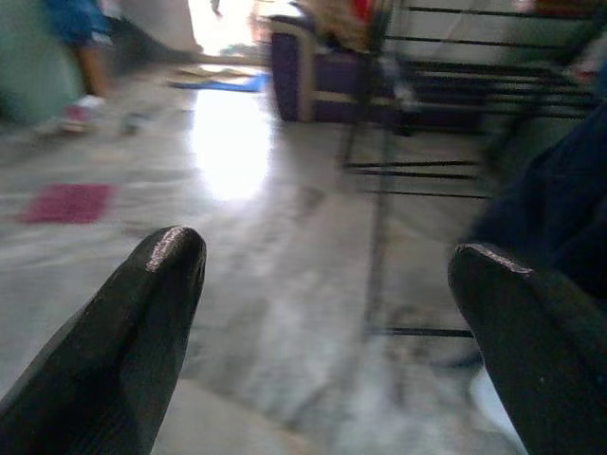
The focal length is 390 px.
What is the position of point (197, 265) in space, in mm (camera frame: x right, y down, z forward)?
(-27, 9, 95)

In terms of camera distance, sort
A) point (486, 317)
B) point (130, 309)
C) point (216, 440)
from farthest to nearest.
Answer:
1. point (216, 440)
2. point (486, 317)
3. point (130, 309)

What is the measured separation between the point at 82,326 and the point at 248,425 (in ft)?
2.75

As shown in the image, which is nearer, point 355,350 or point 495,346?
point 495,346

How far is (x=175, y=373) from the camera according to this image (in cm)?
8.4

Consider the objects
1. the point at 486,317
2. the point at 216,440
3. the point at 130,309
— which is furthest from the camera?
the point at 216,440

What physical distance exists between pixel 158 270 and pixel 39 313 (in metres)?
1.12

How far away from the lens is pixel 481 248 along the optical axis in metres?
0.09

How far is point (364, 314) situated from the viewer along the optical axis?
1010mm

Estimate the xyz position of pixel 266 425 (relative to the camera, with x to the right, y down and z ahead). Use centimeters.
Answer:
(-8.3, 41.0, 79.6)

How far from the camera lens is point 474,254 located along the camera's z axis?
0.296 ft

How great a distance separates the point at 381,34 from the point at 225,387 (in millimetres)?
936

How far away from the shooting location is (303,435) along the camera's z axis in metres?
0.78

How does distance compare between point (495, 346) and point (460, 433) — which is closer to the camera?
point (495, 346)

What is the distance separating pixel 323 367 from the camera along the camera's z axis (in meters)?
0.89

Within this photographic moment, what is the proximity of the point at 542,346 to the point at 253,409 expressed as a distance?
848mm

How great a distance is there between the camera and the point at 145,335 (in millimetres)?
65

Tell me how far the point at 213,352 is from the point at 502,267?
0.92 m

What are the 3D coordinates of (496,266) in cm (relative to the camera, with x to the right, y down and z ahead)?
(4.0, 0.8, 8.0)

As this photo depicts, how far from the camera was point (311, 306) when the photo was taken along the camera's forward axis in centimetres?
102.1

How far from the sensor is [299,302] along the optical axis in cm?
103.2

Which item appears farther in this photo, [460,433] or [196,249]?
[460,433]
